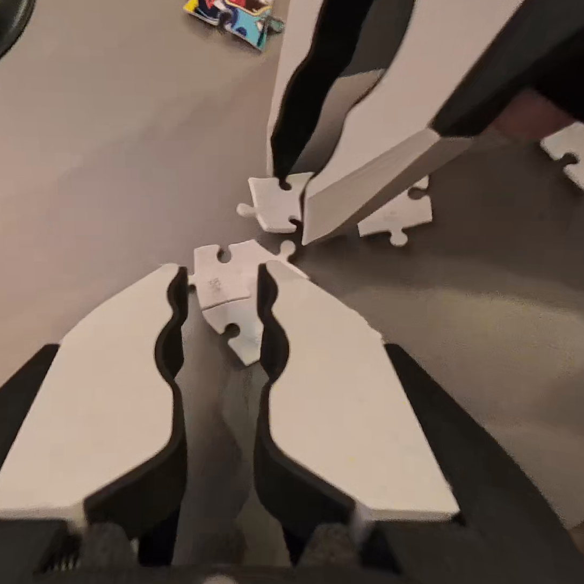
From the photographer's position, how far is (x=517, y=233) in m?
0.169

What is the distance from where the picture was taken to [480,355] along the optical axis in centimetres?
16.0

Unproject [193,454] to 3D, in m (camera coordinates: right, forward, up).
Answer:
(-0.036, 0.149, -0.058)

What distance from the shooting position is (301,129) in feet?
0.492

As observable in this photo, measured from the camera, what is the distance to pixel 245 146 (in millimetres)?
174

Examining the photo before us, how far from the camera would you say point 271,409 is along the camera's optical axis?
0.078m

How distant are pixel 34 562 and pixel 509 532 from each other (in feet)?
0.210

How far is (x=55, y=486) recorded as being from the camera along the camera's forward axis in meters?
0.059

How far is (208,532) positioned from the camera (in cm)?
14.4

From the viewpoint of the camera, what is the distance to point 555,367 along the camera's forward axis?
0.160 metres

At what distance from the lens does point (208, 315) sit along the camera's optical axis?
0.158 metres

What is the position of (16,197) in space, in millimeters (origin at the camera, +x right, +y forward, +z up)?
(-117, 166, 40)

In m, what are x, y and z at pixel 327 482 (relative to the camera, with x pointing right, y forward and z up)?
(0.005, 0.067, -0.029)
